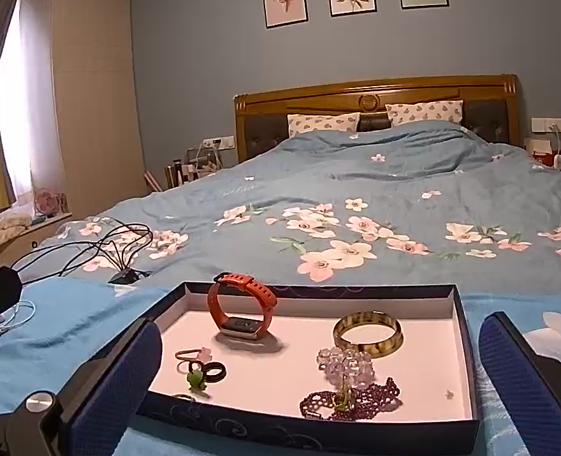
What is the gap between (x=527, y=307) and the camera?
327 mm

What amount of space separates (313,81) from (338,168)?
1.114m

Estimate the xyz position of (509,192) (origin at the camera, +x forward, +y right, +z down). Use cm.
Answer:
(105.5, 70.0, -10.4)

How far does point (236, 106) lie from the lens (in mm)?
2570

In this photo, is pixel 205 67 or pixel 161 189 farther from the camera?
pixel 161 189

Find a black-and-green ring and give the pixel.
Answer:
(207,370)

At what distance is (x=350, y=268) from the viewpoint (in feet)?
2.072

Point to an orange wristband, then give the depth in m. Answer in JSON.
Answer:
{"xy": [241, 303], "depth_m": 0.421}

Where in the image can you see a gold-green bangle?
[368, 332]

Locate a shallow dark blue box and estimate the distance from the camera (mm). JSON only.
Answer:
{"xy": [317, 437], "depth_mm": 217}

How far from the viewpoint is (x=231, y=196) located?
126.9 centimetres

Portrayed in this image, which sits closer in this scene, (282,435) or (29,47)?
(282,435)

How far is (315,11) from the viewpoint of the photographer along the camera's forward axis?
7.322 feet

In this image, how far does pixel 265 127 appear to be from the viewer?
247.9cm

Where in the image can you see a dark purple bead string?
[352,399]

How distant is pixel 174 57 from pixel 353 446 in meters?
2.987

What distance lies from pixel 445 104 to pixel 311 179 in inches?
45.22

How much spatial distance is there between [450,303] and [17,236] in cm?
240.3

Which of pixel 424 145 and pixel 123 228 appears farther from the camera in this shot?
pixel 424 145

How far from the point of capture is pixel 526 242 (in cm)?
70.8

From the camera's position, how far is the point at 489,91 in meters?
1.932

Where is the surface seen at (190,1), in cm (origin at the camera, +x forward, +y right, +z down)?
(251.3, -70.4, -166.3)
